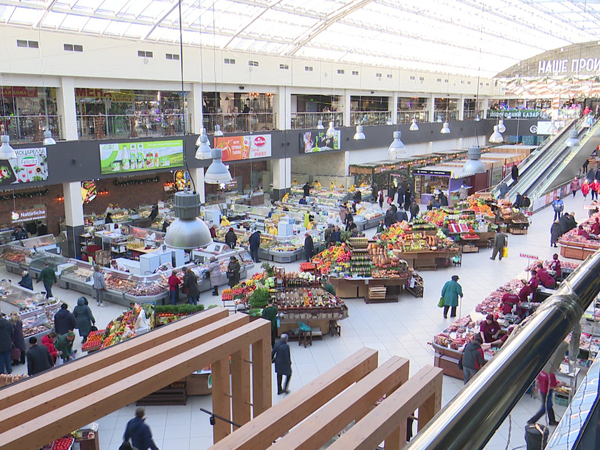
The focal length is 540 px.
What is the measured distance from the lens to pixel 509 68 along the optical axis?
4296 cm

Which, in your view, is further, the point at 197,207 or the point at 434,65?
the point at 434,65

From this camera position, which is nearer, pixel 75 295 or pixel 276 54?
pixel 75 295

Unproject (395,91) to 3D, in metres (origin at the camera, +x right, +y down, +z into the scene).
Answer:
(5.66, -7.89, 32.09)

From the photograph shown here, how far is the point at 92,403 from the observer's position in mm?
3049

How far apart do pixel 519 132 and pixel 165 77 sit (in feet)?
96.8

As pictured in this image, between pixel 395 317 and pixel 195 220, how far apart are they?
299 inches

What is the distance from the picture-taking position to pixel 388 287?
1330cm

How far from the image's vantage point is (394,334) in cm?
1102

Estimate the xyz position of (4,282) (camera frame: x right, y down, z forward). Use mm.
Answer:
(-7046, 1377, 12604)

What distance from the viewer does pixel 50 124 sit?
1668 centimetres

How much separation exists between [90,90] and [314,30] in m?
9.81

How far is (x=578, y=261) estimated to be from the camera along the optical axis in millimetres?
15613

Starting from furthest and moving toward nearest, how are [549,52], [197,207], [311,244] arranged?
[549,52] > [311,244] > [197,207]

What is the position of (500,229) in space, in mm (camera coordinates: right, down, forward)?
(6922, 163, 18839)

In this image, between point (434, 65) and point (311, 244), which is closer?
point (311, 244)

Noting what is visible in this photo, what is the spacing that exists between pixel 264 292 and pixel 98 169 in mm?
9397

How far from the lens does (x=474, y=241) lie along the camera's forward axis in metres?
17.6

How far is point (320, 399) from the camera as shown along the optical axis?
360 centimetres

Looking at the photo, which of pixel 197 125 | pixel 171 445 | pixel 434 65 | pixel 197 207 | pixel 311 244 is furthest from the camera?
pixel 434 65

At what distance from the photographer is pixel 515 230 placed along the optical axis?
19.7 m

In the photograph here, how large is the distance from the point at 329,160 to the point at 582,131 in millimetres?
15602

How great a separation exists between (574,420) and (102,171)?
717 inches
